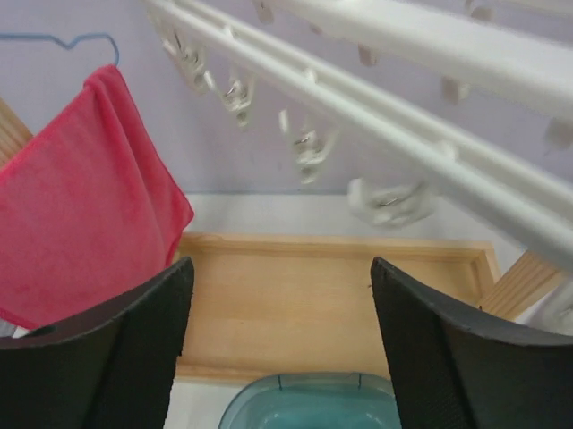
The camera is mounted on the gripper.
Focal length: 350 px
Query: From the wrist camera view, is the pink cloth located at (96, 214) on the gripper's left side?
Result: yes
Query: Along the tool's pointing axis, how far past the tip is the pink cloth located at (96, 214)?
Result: The pink cloth located at (96, 214) lies ahead of the gripper tips, along the gripper axis, by 17.3 centimeters.
